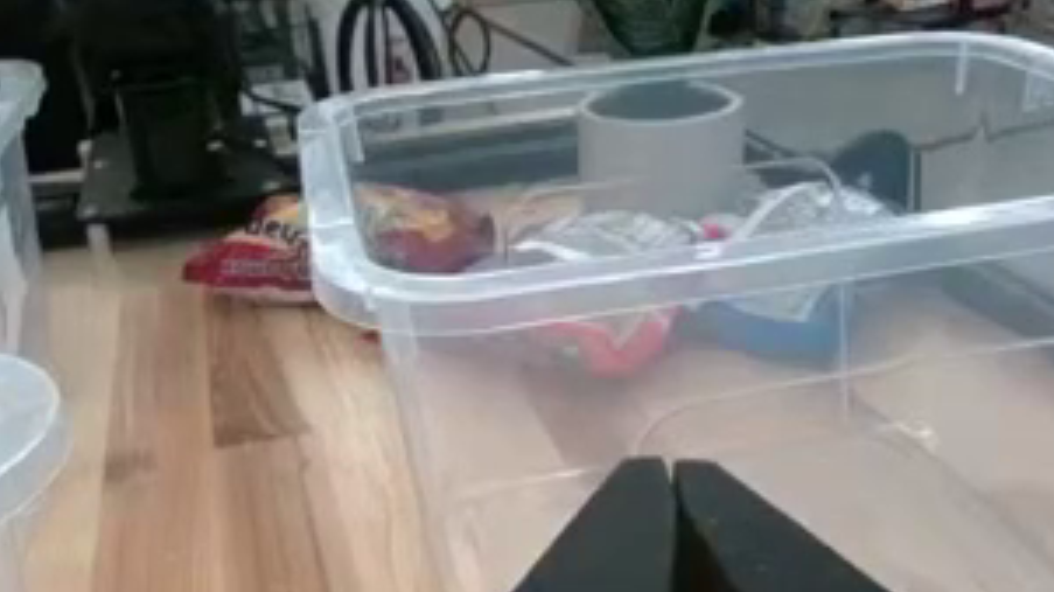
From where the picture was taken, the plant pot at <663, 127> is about 41.1cm away.
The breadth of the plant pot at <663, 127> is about 6.1cm.
